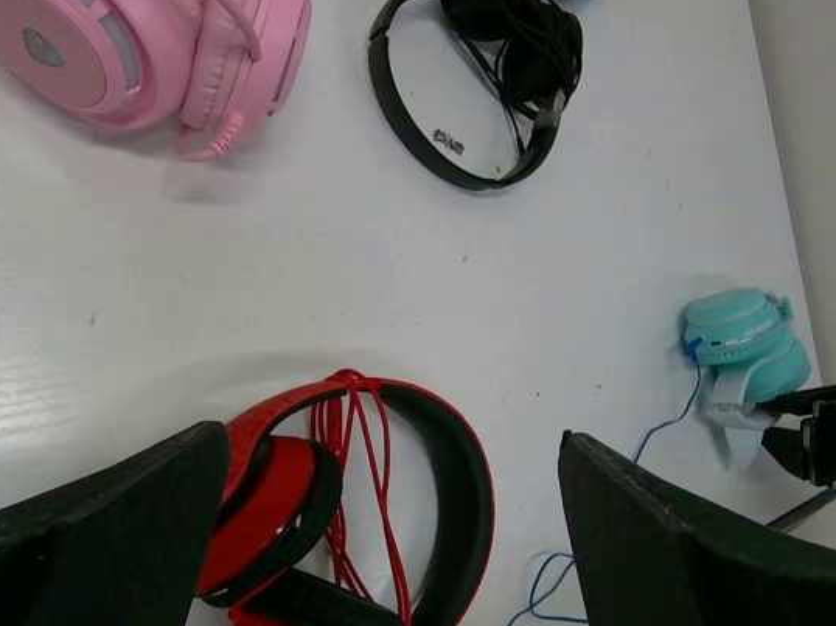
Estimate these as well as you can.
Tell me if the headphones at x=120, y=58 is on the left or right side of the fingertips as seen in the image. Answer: left
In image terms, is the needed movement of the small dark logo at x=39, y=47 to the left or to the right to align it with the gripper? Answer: right
